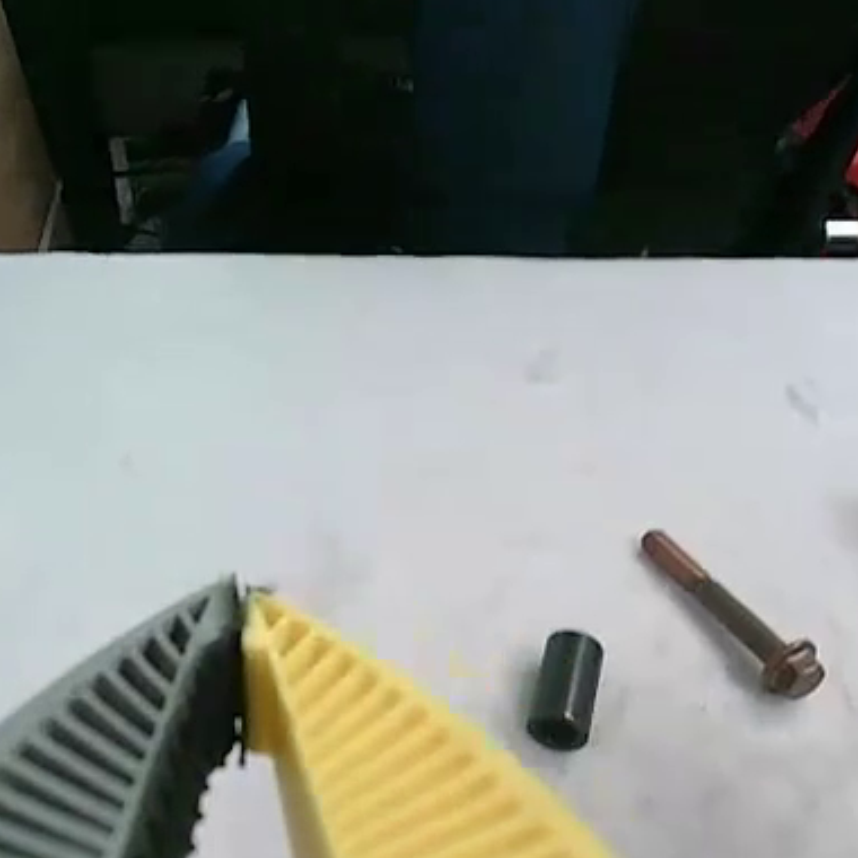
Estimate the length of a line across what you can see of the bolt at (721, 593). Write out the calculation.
Physical size ≈ 7.1 cm
Edges: (667, 534), (812, 692)
Apparent size = √((812 − 667)² + (692 − 534)²) = 214 px
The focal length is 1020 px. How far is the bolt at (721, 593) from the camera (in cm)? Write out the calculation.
Distance = focal length × physical size ÷ apparent size = 1020 × 7.1 ÷ 214 = 33.8 cm
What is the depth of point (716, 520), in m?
0.382
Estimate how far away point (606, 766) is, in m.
0.301
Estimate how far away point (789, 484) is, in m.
0.398
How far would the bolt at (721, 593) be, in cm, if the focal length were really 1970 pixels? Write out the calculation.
Distance = focal length × physical size ÷ apparent size = 1970 × 7.1 ÷ 214 = 65.4 cm
